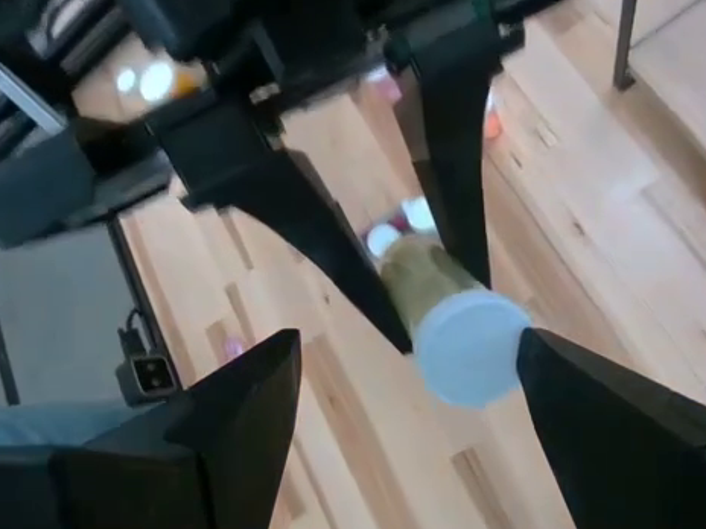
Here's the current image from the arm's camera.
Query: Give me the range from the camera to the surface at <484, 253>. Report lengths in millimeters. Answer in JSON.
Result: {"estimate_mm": 143}
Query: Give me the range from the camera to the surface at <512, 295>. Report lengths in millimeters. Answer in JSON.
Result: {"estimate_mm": 409}
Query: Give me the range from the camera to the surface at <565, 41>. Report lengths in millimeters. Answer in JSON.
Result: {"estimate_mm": 415}
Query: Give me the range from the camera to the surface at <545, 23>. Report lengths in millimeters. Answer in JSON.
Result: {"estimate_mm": 424}
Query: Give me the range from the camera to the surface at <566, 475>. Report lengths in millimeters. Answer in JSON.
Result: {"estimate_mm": 85}
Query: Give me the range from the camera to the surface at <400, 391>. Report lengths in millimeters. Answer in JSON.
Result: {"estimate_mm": 440}
